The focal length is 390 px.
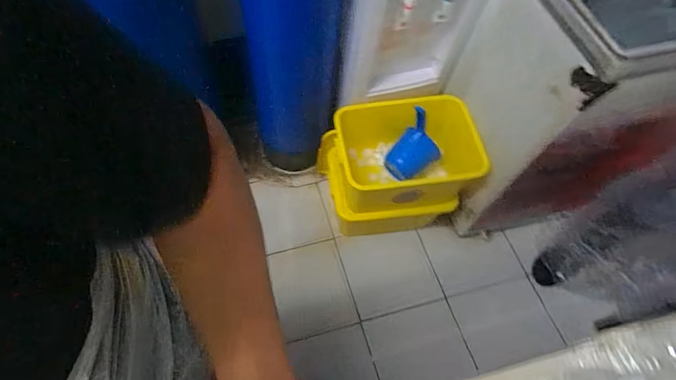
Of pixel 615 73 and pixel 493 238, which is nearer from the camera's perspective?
pixel 615 73

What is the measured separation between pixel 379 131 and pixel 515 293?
729 mm

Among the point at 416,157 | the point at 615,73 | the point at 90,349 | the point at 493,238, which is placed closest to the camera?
the point at 90,349

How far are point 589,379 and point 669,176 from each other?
870 mm

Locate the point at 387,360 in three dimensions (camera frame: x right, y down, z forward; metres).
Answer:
(0.168, 0.599, 1.405)

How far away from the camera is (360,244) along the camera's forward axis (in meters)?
1.506

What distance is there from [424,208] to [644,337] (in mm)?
840

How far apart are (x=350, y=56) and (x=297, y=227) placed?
2.679ft

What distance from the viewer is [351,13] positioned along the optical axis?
0.974 m

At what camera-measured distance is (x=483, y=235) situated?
62.09 inches

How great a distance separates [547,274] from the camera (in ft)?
4.972

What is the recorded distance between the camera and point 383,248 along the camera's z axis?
151.4 cm

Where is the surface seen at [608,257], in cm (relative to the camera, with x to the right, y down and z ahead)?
(85.3, 21.4, 134.5)

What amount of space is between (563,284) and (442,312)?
1.443 feet

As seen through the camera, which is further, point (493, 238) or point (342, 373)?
point (493, 238)

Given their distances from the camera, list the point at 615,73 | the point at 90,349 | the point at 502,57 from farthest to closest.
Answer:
the point at 502,57
the point at 615,73
the point at 90,349

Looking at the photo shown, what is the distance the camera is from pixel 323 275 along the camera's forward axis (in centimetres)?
145.7

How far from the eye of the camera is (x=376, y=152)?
1330 millimetres

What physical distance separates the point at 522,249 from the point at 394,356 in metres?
0.632

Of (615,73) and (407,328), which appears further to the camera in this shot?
(407,328)

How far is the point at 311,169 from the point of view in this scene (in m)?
1.579

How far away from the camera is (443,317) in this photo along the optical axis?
1.417m

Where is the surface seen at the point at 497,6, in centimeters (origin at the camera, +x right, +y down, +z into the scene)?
(38.3, -44.4, 98.3)
